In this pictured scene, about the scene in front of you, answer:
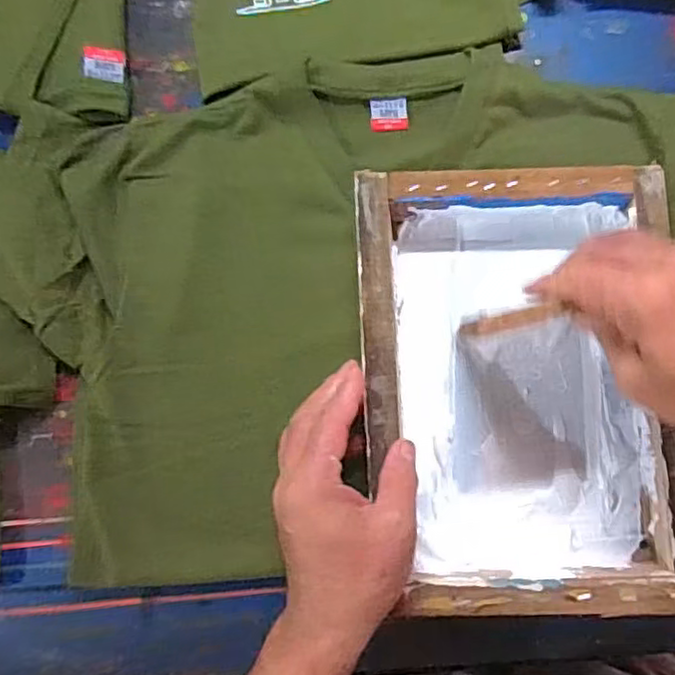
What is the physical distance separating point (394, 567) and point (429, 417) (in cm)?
13.2

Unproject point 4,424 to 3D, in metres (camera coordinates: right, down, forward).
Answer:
(-0.247, 0.065, 0.537)

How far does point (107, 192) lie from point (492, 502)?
0.377 meters

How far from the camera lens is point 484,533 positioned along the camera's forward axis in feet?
1.527

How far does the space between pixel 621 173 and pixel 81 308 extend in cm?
41.2

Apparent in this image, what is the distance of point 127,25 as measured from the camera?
0.565 metres

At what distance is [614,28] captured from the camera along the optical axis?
51.8 centimetres

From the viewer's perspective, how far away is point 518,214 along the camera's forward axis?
491 millimetres

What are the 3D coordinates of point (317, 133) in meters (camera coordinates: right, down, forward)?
(-0.013, -0.163, 0.529)

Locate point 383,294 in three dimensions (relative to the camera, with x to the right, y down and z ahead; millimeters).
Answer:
(35, -31, 464)

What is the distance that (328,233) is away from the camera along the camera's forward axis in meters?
0.524

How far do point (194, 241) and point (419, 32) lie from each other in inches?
9.64

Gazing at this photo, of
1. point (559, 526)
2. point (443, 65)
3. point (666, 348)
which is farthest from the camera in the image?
point (443, 65)

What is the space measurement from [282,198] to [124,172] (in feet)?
0.412

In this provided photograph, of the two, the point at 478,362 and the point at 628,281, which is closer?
the point at 628,281

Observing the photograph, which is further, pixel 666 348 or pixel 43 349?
pixel 43 349

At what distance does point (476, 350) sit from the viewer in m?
0.486

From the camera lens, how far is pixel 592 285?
0.346 meters

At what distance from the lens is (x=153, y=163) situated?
0.543 meters

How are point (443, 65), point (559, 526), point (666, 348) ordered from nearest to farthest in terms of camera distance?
point (666, 348)
point (559, 526)
point (443, 65)

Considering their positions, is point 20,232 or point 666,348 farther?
point 20,232

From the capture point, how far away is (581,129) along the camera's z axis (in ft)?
1.645

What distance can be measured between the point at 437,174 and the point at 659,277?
195 millimetres
